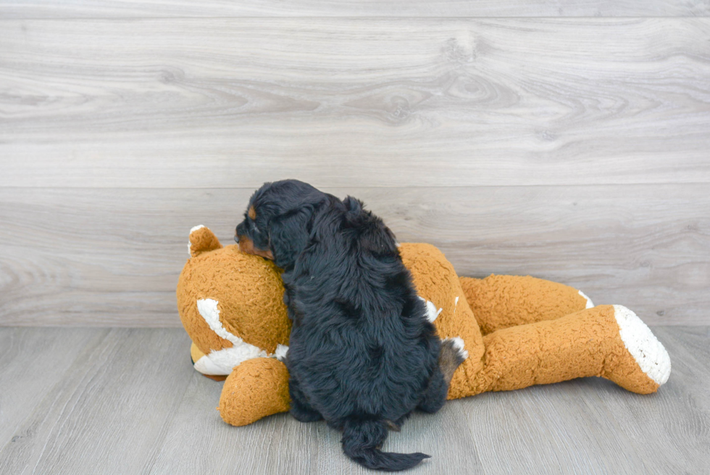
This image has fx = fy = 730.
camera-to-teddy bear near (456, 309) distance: 36.5 inches
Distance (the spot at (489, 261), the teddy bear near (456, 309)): 7.0 inches
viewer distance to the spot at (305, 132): 40.3 inches
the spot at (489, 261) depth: 42.5 inches
